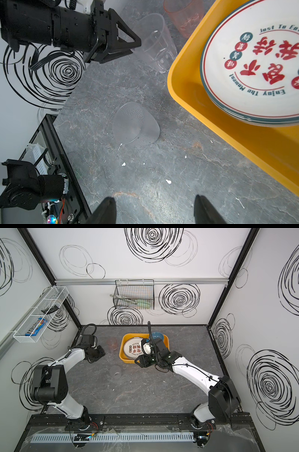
I need to know whether the frosted cup seen at (135, 124) is less than 100 mm from the hand's fingertips. True or false? -> false
